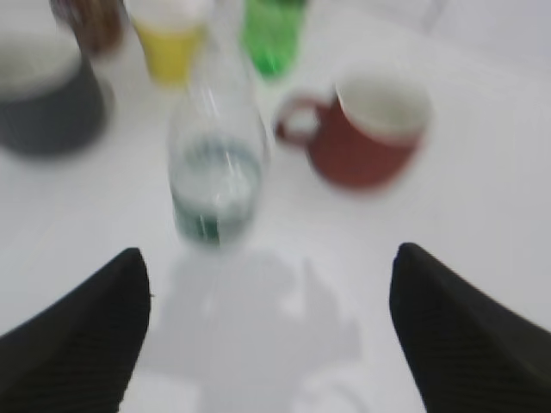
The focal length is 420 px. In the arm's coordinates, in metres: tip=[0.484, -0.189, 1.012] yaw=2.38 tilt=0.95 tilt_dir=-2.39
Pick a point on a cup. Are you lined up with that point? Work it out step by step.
Cup: pixel (368, 133)
Spot straight below the gripper: (250, 362)
Error right in the image ~ 0.071 m
Error up in the image ~ 0.124 m
Image right, in the arm's axes = (cos(yaw), sin(yaw)) = (cos(2.38), sin(2.38)) = (-0.724, 0.690)
Image up, in the arm's axes = (-sin(yaw), cos(yaw)) = (-0.690, -0.724)
Move = error right * image right + error up * image up = 0.071 * (-0.724, 0.690) + 0.124 * (-0.690, -0.724) = (-0.137, -0.041) m
Goal = tip + move = (0.484, -0.189) + (-0.137, -0.041) = (0.347, -0.230) m
Distance to move = sqrt((-0.137)**2 + (-0.041)**2) = 0.143 m
Lined up (within 0.02 m)? 0.143 >= 0.02, so no
